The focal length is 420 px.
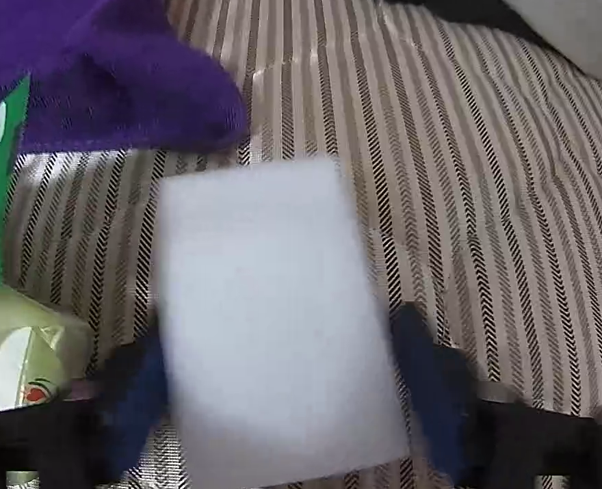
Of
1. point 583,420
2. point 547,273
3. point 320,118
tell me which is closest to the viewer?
point 583,420

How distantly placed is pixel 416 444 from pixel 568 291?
0.259 feet

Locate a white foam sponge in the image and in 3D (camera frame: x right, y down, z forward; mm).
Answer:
(273, 317), at (-6, 18, 100)

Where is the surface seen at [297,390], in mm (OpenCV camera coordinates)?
(-1, 34, 94)

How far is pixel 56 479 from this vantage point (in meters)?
0.053

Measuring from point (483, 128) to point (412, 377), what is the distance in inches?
4.55

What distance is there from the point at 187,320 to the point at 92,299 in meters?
0.047

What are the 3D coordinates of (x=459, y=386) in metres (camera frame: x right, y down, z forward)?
(0.033, 0.031, 0.081)

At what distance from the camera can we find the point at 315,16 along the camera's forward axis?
0.607 feet

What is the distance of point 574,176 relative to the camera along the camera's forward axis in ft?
0.505

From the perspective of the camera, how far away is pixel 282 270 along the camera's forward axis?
10.4 cm

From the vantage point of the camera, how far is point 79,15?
0.568 feet

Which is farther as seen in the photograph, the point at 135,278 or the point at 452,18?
the point at 452,18

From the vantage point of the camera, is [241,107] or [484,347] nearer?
[484,347]

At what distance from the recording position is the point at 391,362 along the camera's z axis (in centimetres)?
9.8

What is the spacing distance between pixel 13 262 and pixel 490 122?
0.199 m

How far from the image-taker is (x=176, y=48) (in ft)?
0.460

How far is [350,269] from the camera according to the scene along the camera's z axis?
0.340ft
